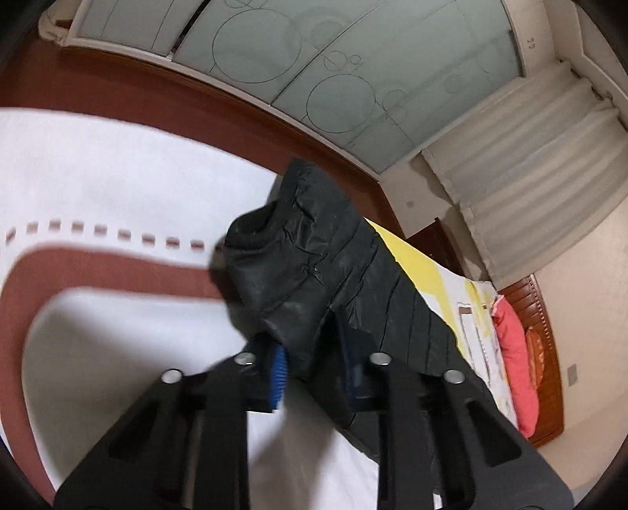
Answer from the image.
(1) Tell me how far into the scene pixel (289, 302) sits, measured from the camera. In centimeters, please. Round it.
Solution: Its depth is about 11 cm.
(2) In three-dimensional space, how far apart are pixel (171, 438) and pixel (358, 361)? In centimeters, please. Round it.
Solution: It comes to 7 cm.
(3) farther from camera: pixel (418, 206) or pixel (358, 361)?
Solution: Pixel (418, 206) is more distant.
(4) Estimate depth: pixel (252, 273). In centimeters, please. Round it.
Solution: Looks like 10 cm.
